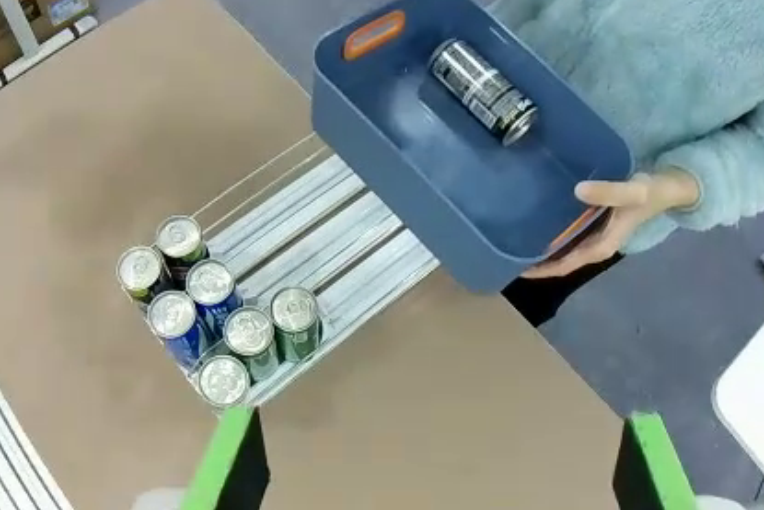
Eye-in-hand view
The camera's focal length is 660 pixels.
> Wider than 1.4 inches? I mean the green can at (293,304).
Yes.
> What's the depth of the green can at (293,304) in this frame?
About 27 inches.
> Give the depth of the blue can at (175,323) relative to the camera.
About 25 inches.
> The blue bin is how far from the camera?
About 27 inches.
